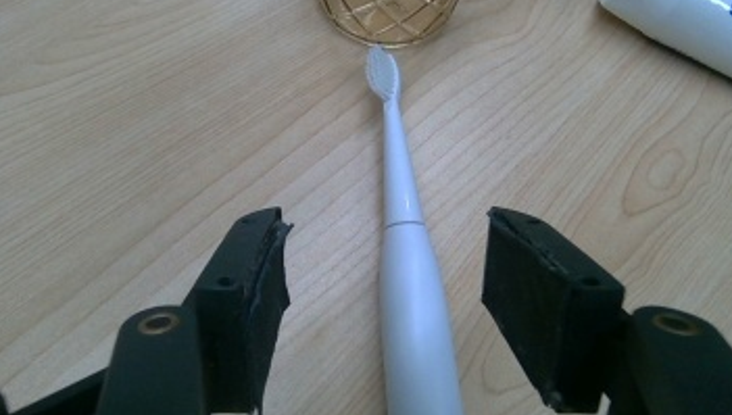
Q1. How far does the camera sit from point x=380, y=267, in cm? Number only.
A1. 17.0

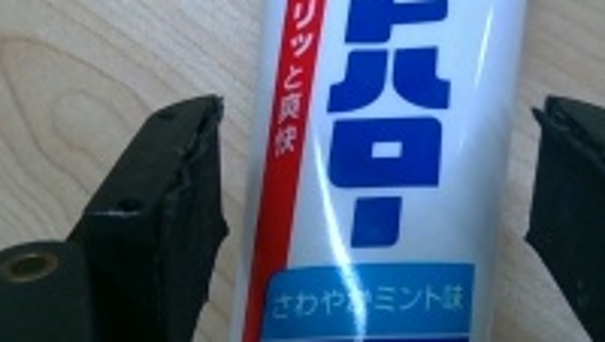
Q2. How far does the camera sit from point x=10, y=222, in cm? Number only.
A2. 13.9

